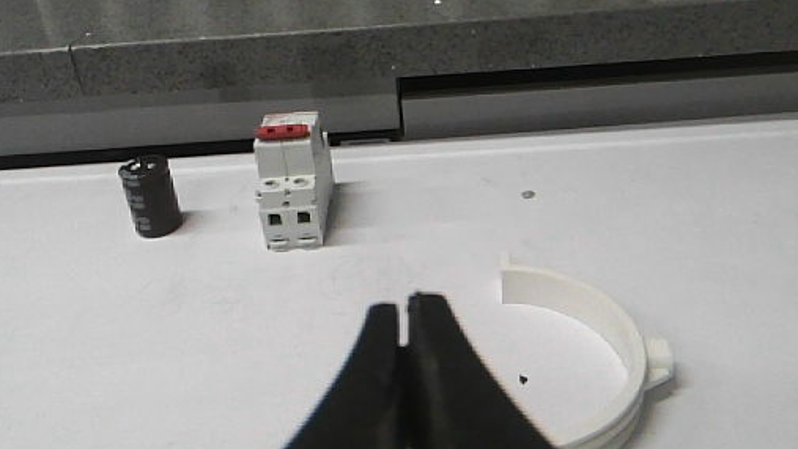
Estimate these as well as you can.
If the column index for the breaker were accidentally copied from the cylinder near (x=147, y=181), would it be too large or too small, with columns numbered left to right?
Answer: too small
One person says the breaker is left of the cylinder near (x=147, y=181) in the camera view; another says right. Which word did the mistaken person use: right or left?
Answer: left
